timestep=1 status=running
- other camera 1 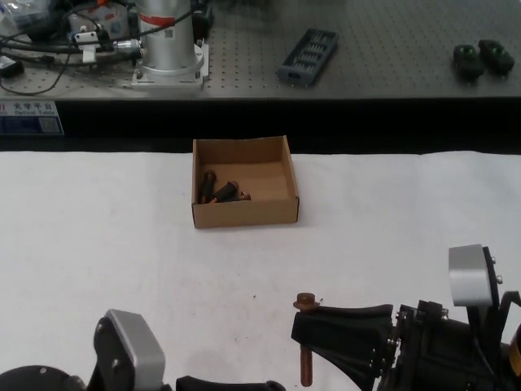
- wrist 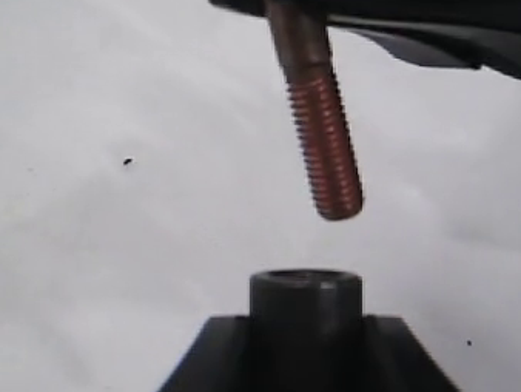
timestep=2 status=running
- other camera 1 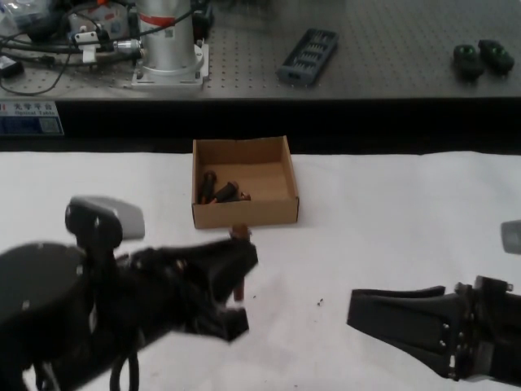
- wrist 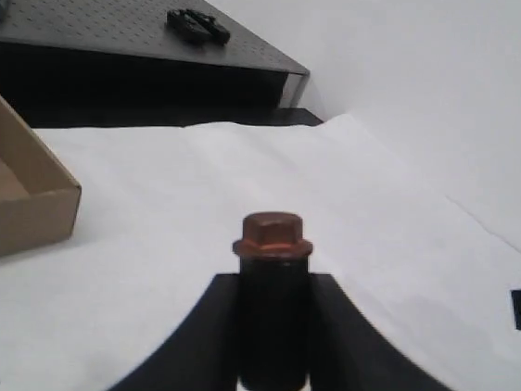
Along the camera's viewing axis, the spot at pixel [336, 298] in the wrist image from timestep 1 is 106 millimeters out.
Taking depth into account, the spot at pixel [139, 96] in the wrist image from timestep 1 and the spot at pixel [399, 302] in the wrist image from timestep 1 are 164 millimeters apart.
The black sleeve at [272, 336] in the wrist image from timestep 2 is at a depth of 104 millimeters.
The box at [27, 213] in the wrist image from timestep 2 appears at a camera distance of 318 millimeters.
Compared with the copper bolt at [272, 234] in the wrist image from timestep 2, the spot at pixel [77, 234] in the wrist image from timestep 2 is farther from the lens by 263 millimeters.
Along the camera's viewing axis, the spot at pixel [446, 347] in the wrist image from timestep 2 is 426 millimeters out.
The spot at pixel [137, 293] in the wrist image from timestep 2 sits 344 millimeters from the camera.
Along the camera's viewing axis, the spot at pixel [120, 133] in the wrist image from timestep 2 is 522 millimeters out.
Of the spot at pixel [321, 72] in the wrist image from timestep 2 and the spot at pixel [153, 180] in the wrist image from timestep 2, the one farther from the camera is the spot at pixel [321, 72] in the wrist image from timestep 2.
